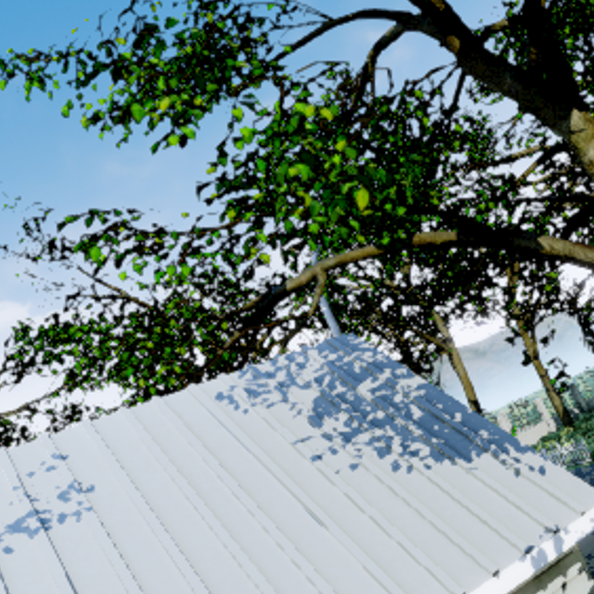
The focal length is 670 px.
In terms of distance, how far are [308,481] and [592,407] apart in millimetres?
38318

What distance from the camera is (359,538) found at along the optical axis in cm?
685

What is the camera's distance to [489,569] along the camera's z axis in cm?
634

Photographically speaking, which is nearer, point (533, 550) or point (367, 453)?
point (533, 550)

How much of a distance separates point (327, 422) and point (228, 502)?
1847mm

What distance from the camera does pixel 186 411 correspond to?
901cm

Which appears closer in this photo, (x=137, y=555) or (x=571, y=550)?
(x=137, y=555)

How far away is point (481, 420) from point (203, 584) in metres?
4.19

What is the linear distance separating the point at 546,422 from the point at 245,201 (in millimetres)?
35409

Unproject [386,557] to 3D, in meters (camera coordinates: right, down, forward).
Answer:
(0.91, 2.64, 6.60)

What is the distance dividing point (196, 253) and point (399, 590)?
438cm

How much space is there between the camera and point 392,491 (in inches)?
293

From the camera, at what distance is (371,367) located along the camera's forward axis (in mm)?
9827

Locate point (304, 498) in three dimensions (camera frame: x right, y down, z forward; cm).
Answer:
(10, 225, 735)

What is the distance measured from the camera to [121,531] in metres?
7.06

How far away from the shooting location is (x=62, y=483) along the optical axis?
778 cm

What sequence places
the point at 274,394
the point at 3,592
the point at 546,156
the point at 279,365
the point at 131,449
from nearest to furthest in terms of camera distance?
1. the point at 3,592
2. the point at 131,449
3. the point at 274,394
4. the point at 279,365
5. the point at 546,156

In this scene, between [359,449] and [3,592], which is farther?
[359,449]

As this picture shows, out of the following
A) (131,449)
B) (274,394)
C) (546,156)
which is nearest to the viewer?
(131,449)

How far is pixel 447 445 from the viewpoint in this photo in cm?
820

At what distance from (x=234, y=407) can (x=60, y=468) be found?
2.26 m

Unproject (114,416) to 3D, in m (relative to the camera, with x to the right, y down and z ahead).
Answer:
(-2.34, 1.59, 8.96)

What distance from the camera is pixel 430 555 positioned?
6598mm
